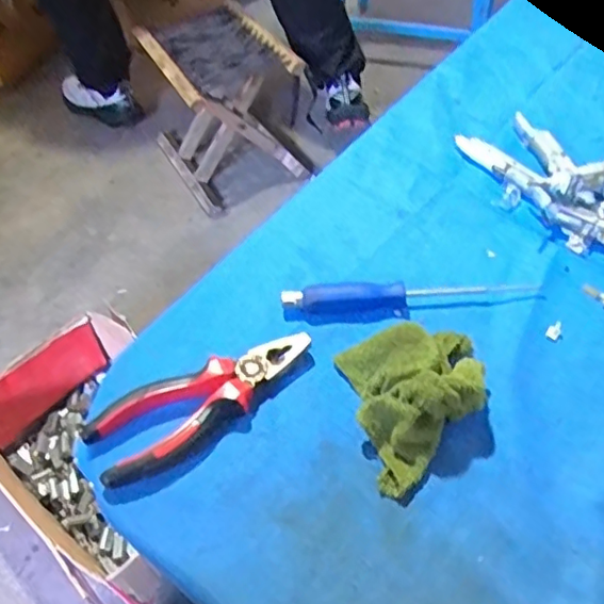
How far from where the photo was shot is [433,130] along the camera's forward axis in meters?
0.605

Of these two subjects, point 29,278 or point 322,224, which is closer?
point 322,224

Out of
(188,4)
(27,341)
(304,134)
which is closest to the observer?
(27,341)

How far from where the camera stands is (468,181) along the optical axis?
22.18 inches

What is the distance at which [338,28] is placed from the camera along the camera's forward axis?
53.94 inches

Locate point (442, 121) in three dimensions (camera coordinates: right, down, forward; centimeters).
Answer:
(13.6, -17.4, 61.2)

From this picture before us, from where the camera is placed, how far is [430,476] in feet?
1.286

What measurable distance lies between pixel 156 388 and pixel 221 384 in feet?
0.141

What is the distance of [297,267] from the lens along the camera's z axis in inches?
19.93

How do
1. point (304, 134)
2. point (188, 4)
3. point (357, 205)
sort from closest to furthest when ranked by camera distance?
point (357, 205) → point (304, 134) → point (188, 4)

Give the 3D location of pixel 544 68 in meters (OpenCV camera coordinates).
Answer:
(0.256, -0.246, 0.670)

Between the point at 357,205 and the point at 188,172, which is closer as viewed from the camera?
the point at 357,205

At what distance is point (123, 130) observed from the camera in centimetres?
167.7

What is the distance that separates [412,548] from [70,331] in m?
0.816

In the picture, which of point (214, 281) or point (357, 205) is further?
point (357, 205)

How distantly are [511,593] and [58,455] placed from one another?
2.909ft

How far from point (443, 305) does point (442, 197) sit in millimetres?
121

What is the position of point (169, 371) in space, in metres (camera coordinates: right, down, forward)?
(-0.091, 0.048, 0.436)

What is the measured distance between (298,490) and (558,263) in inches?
10.73

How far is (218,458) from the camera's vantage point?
406 mm

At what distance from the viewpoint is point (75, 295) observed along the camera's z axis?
134.1cm

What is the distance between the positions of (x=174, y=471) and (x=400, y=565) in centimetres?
14.7

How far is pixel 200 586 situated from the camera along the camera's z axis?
0.356 metres
